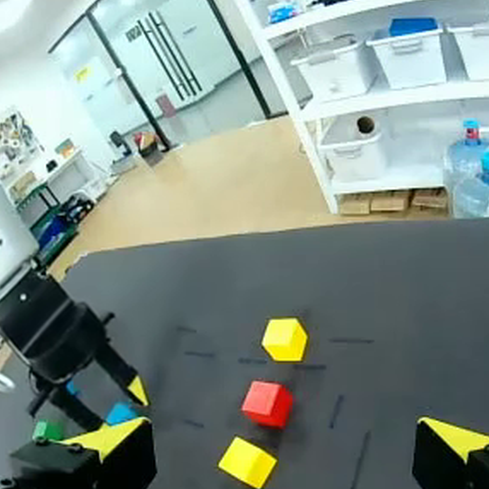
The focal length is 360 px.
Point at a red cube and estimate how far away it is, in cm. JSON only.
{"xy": [269, 402], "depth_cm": 29.7}
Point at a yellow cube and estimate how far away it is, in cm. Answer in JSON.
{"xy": [245, 462], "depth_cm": 26.6}
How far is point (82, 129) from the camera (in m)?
4.152
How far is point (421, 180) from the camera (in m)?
1.484
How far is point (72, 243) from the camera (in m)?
3.511
